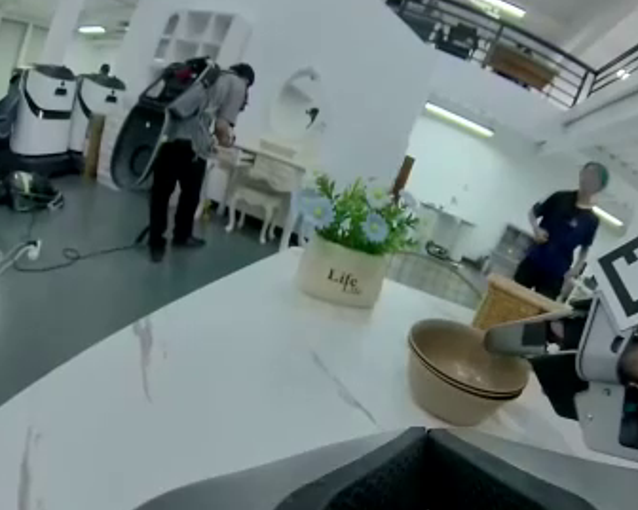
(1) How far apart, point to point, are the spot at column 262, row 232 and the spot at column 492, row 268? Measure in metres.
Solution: approx 3.77 m
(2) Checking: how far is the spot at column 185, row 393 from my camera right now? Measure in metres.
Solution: The spot at column 185, row 393 sits about 0.19 m away.
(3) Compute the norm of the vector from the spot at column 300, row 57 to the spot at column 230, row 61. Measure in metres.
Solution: Estimated: 0.68 m.
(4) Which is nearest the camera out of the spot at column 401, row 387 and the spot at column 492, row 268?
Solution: The spot at column 401, row 387.
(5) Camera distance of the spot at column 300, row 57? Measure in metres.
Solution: The camera is 2.49 m from the spot at column 300, row 57.
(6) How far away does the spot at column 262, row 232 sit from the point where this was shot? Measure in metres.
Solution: The spot at column 262, row 232 sits about 2.58 m away.
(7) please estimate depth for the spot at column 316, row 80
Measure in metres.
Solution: About 2.49 m.
